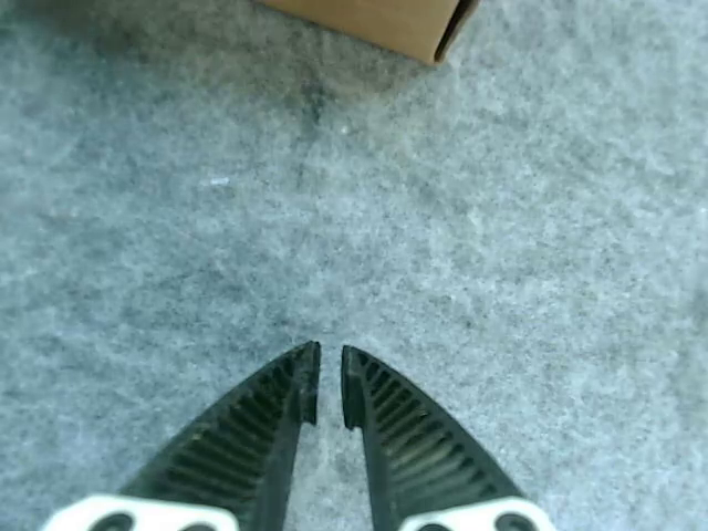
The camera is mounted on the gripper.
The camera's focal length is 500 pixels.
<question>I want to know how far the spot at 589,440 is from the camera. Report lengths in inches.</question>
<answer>5.4 in.</answer>
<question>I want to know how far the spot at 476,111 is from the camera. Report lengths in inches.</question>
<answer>5.7 in.</answer>
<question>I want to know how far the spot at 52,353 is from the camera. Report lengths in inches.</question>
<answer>5.0 in.</answer>
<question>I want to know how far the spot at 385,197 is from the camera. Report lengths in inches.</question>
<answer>5.5 in.</answer>
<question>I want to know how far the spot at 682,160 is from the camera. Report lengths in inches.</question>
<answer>5.9 in.</answer>
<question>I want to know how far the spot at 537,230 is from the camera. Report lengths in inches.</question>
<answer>5.6 in.</answer>
